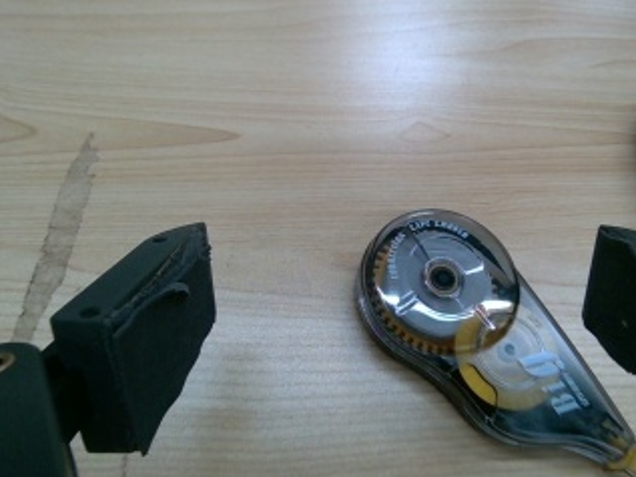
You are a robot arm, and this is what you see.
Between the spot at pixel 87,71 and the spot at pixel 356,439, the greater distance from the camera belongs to the spot at pixel 87,71.
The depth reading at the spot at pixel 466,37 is two hundred eight millimetres.
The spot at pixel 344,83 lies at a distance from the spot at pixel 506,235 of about ninety-three millimetres.
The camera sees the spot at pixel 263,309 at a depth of one hundred thirty-six millimetres.
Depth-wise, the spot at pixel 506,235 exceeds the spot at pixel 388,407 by thirty millimetres.
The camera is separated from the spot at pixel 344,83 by one hundred eighty-six millimetres.
